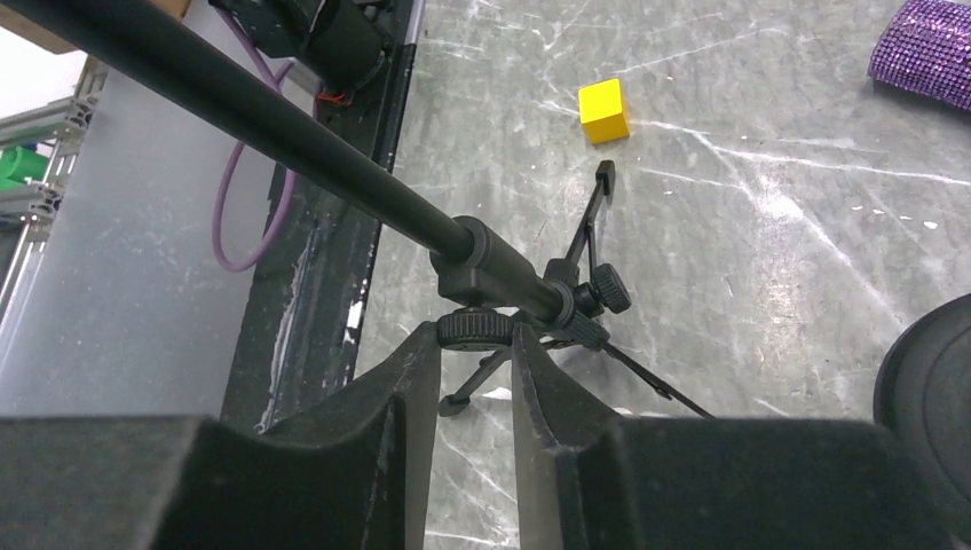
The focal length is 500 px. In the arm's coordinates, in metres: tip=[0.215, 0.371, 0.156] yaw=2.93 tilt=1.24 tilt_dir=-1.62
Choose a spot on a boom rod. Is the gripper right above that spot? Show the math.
Boom rod: pixel (286, 126)
Where the gripper would land: (475, 335)
Offset right in the picture ~ 0.006 m (measured parallel to the ground, though from here the point appears left of the landing spot)
Offset up in the picture ~ 0.019 m
Picture right, in the arm's axes = (cos(yaw), sin(yaw)) = (cos(2.93), sin(2.93)) = (-0.978, 0.210)
Picture up, in the arm's axes = (-sin(yaw), cos(yaw)) = (-0.210, -0.978)
Move = offset right * picture right + offset up * picture up = 0.006 * (-0.978, 0.210) + 0.019 * (-0.210, -0.978) = (-0.010, -0.017) m
Target = tip + move = (0.215, 0.371) + (-0.010, -0.017) = (0.205, 0.354) m
Distance to move = sqrt((-0.010)**2 + (-0.017)**2) = 0.01972 m
Lined up (within 0.02 m)? 0.01972 < 0.02, so yes
